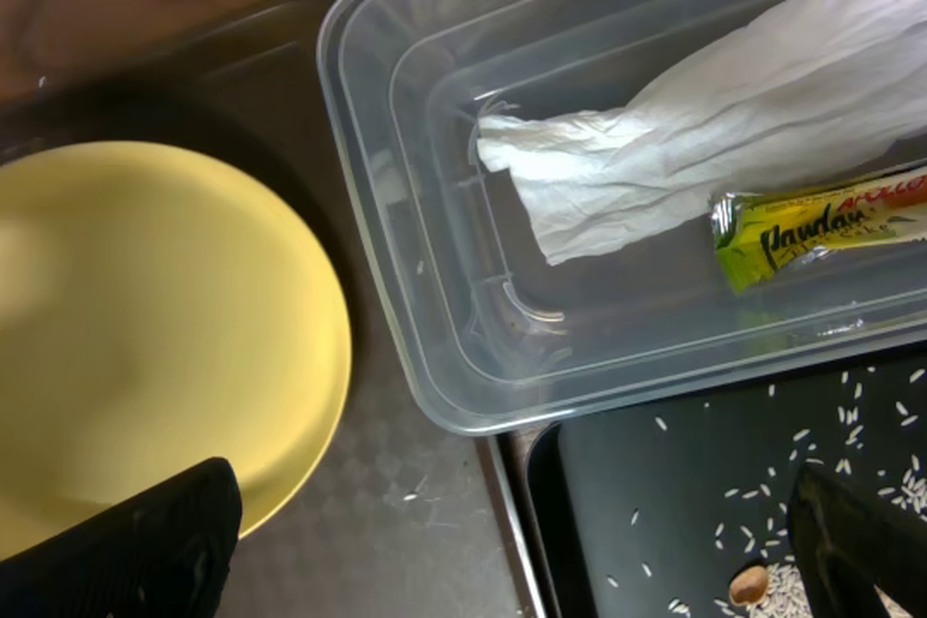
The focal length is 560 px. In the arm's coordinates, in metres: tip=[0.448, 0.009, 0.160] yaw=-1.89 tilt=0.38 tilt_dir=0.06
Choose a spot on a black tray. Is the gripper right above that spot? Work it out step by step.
Black tray: at (611, 466)
Spot straight below the gripper: (541, 413)
Error right in the image: about 0.024 m
Error up in the image: about -0.051 m
Image right, in the arm's axes = (cos(yaw), sin(yaw)) = (cos(-1.89), sin(-1.89)) = (-0.314, -0.949)
Image up, in the arm's axes = (-sin(yaw), cos(yaw)) = (0.949, -0.314)
Move = error right * image right + error up * image up = 0.024 * (-0.314, -0.949) + (-0.051) * (0.949, -0.314) = (-0.056, -0.007) m
Goal = tip + move = (0.448, 0.009) + (-0.056, -0.007) = (0.392, 0.002) m
Distance to move = sqrt((-0.056)^2 + (-0.007)^2) = 0.056 m
Lined up (within 0.02 m)? 0.056 >= 0.02, so no
